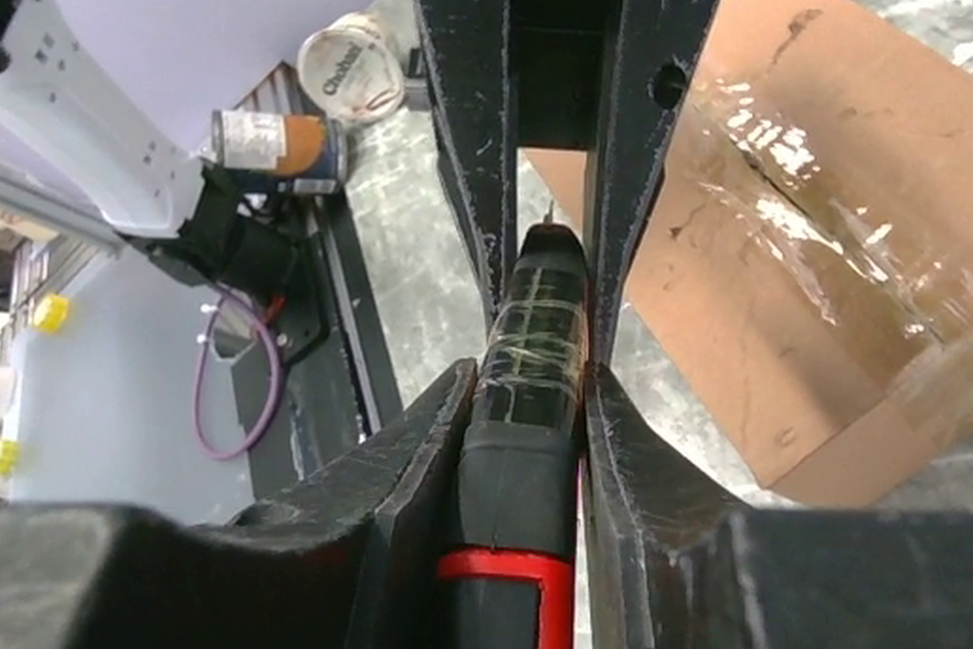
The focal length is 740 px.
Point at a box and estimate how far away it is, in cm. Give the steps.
Position in the image: (877, 251)
Edge pixels: (737, 448), (968, 76)
Apparent size = √((968 - 737)² + (448 - 76)²) = 438 px
Actual size ≈ 16.8 cm
Depth = focal length × actual size / apparent size = 740 × 16.8 / 438 = 28.4 cm
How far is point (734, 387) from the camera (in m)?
0.288
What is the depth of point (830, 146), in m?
0.306
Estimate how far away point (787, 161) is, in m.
0.314
